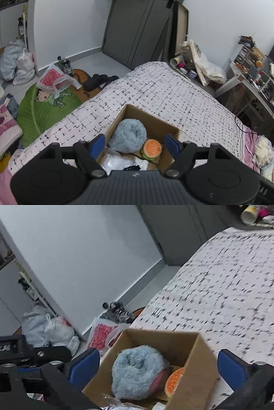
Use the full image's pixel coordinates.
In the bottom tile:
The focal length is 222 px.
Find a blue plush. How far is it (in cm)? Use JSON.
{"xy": [138, 371], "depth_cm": 32.3}
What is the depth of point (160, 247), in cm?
177.3
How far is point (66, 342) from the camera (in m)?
1.356
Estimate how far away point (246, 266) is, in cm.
51.2
